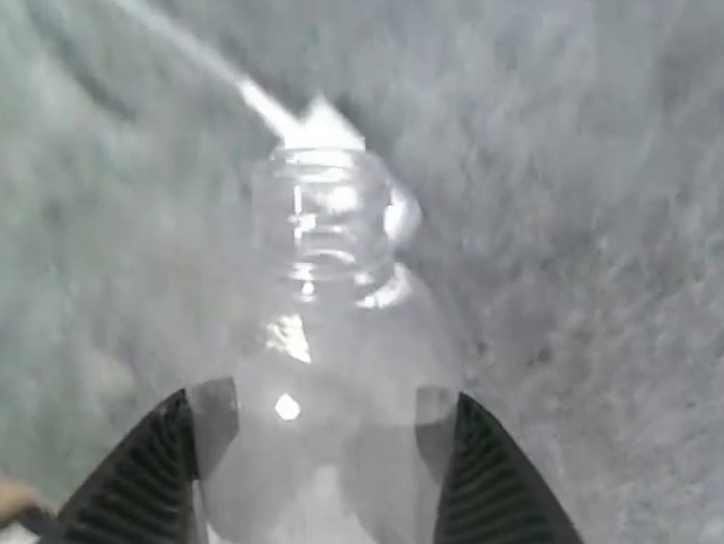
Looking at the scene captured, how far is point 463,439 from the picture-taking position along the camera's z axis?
0.116 metres

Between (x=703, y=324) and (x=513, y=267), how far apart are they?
7.6cm

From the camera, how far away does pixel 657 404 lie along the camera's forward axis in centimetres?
23.7

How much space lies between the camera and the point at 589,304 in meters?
0.226

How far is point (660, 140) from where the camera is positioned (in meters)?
0.221

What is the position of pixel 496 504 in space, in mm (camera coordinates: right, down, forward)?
(21, 36, 98)

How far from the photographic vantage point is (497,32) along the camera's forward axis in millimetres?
207

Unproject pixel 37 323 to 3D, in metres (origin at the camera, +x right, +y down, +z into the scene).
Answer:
(-0.098, 0.016, 0.193)

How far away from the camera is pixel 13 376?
0.638 ft

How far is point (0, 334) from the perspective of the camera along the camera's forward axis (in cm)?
19.2

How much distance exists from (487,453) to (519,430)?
0.422 ft

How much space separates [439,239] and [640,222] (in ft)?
0.236

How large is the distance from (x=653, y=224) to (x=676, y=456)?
0.292 ft

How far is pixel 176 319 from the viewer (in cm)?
20.0
